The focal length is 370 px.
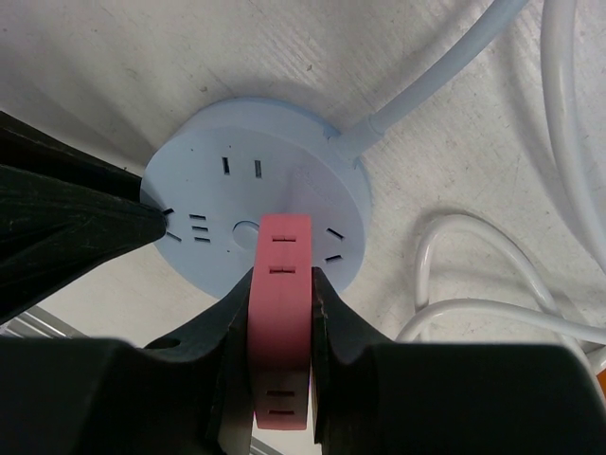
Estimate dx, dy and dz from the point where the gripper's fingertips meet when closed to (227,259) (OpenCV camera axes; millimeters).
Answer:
(-29, -4, 23)

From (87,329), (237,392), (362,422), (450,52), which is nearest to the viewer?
(362,422)

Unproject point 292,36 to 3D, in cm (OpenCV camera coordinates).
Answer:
(-0.4, -7.2, 13.5)

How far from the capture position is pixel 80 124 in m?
0.178

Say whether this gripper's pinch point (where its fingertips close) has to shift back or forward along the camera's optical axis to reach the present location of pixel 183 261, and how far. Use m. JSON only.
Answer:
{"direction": "forward", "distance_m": 0.030}

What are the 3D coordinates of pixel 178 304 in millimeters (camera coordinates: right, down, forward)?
(-86, 49, 254)

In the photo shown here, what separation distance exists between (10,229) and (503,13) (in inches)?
6.60

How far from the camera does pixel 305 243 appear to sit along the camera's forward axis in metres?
0.112

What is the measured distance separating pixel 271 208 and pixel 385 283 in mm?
88

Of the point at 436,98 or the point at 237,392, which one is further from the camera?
the point at 436,98

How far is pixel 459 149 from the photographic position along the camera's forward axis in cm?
14.8

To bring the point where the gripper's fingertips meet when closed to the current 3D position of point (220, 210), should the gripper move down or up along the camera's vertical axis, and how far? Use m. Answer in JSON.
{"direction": "up", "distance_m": 0.026}

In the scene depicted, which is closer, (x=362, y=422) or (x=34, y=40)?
(x=362, y=422)

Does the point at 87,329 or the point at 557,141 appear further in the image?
the point at 87,329

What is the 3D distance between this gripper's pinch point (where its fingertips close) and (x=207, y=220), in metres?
0.042

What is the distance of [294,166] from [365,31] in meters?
0.053

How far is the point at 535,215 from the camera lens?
0.159 metres

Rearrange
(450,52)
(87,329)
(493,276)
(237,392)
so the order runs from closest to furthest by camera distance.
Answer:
(237,392) → (450,52) → (493,276) → (87,329)

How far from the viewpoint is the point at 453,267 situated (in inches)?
7.33

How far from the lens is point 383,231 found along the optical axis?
181 millimetres

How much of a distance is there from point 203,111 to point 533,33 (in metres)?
0.122

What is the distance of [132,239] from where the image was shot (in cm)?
14.8

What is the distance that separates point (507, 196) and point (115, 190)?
0.562ft

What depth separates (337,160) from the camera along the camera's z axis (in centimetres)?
13.9

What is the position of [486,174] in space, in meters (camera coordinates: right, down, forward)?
(0.076, -0.024, 0.153)

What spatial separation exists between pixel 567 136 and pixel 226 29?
134mm

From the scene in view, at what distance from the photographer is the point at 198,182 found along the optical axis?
0.147 meters
